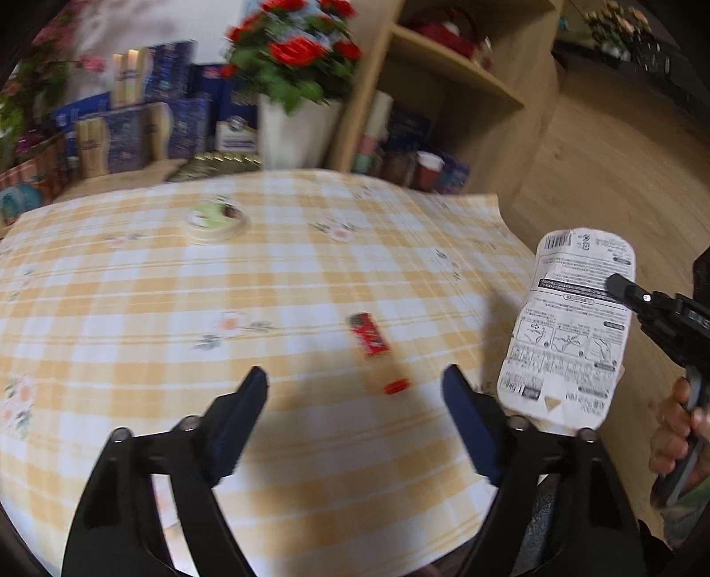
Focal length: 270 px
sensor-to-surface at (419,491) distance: 15.9 centimeters
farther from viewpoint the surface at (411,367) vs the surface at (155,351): The surface at (411,367)
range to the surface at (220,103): 51.5 centimeters
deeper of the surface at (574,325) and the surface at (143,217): The surface at (143,217)
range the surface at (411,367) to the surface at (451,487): 11.6 centimeters
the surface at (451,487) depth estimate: 16.4 centimeters
